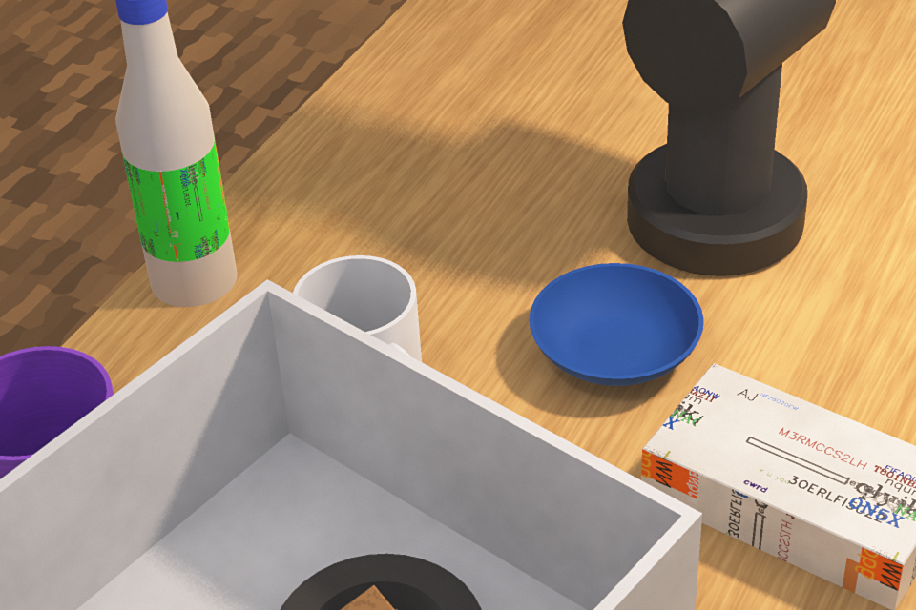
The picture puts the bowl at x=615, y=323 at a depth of 113 centimeters.
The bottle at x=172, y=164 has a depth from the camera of 109 centimeters.
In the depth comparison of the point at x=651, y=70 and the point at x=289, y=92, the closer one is the point at x=651, y=70.
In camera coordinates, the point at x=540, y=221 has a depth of 122 centimeters.
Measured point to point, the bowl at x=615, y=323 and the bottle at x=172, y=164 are 31 centimeters apart.
